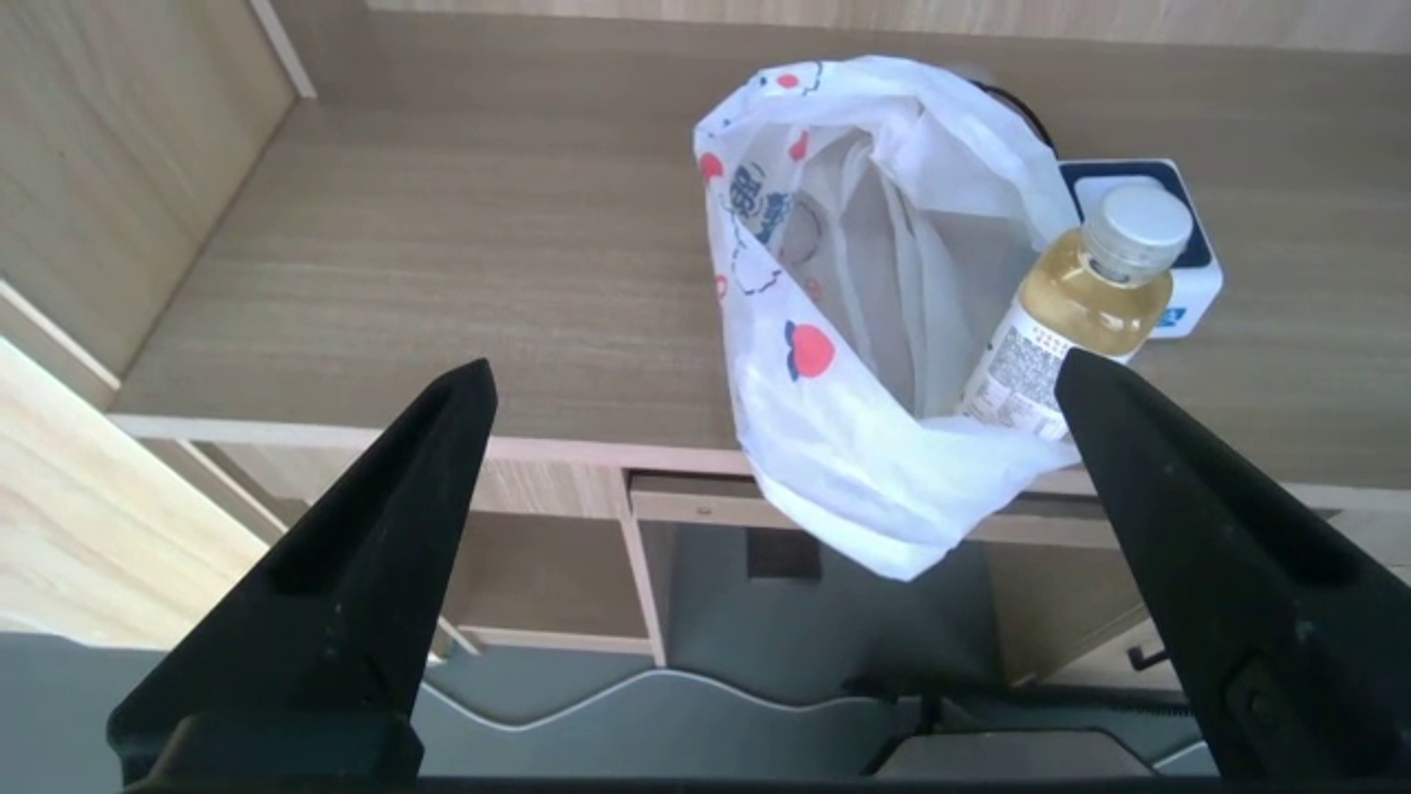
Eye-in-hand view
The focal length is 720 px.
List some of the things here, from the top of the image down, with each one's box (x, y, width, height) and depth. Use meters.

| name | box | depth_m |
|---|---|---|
| white plastic bag | [694, 57, 384, 523] | 0.530 |
| bottle with white cap | [957, 185, 236, 256] | 0.316 |

